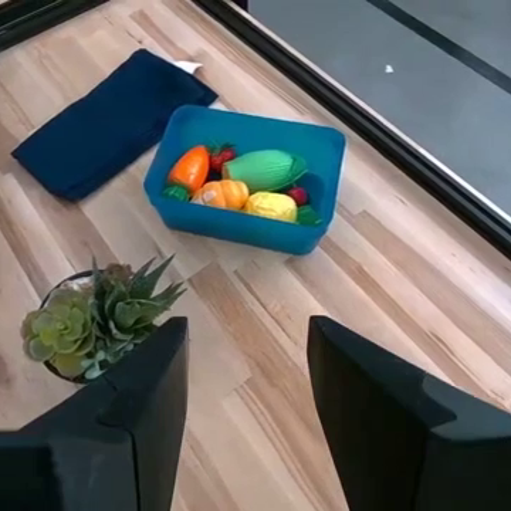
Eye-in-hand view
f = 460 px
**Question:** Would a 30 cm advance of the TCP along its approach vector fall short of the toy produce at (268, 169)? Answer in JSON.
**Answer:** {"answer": true}

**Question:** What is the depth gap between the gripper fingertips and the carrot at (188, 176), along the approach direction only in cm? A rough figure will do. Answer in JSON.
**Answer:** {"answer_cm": 40}

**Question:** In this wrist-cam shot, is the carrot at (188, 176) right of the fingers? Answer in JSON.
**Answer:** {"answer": false}

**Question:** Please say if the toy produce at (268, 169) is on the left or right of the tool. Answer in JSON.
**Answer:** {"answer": "right"}

